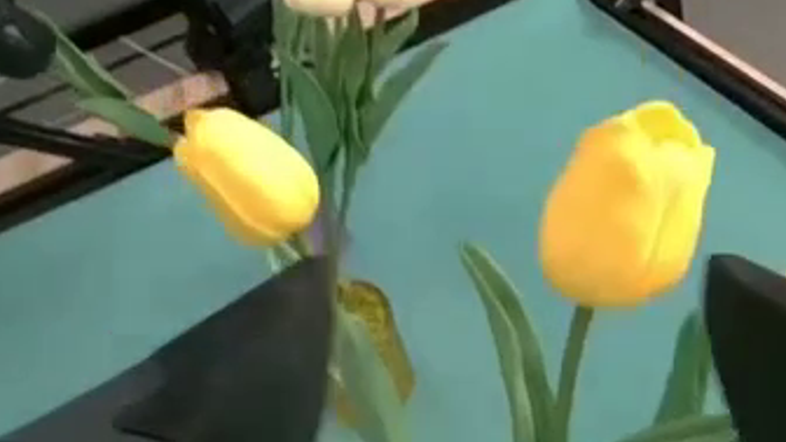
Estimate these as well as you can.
Query: how far apart the yellow tulip @ <239, 160> and the long green leaf @ <118, 111>
Use cm.
Result: 28.0 cm
Query: Let's figure out how wide the yellow tulip @ <239, 160> is. Use cm.
Result: 2.7 cm
Query: Sanity check: how long is the yellow tulip @ <239, 160> really, in cm?
Result: 4.5 cm
